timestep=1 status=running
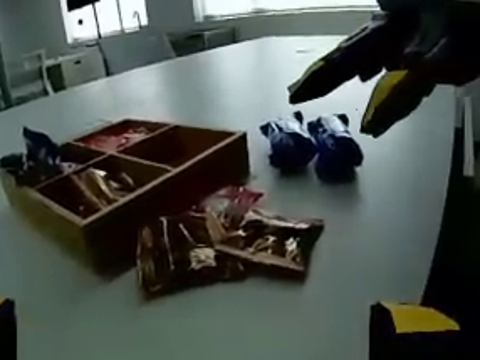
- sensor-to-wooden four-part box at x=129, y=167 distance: 33.8 cm.
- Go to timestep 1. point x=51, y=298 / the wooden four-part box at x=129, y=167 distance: 15.7 cm.
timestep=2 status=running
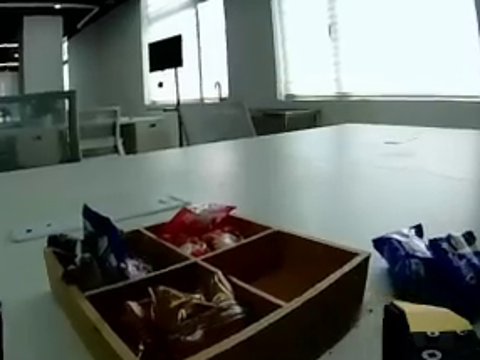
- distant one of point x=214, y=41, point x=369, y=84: Point x=214, y=41.
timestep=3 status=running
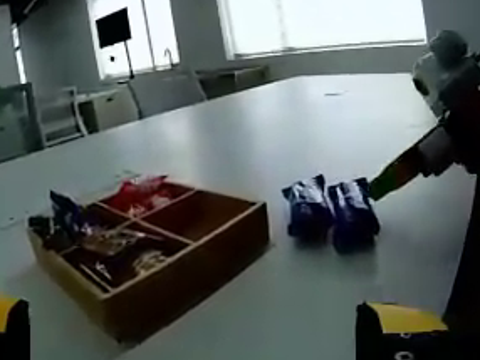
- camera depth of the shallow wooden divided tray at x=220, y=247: 33.3 cm.
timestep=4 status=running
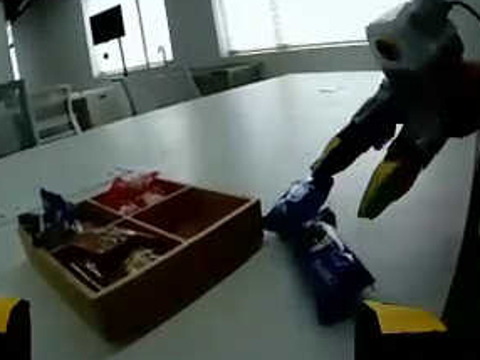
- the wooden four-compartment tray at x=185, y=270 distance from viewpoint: 30.1 cm.
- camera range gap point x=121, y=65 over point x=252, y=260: 337.8 cm.
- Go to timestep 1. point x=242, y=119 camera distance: 56.8 cm.
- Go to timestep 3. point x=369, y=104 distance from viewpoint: 103.7 cm.
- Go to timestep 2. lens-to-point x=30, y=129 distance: 116.7 cm.
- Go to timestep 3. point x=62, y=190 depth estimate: 63.7 cm.
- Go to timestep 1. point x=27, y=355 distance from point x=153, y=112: 55.4 cm.
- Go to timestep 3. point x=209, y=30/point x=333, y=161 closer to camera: Point x=333, y=161.
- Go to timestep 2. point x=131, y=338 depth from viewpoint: 21.5 cm.
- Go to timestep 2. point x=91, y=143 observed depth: 308.3 cm.
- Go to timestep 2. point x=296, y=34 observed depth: 276.9 cm.
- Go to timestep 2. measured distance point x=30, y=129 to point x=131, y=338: 123.1 cm.
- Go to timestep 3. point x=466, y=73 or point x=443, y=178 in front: Point x=466, y=73.
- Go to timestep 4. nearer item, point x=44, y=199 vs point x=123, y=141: Point x=44, y=199.
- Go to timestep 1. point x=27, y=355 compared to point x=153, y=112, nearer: Point x=27, y=355.
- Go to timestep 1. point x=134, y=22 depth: 332.5 cm.
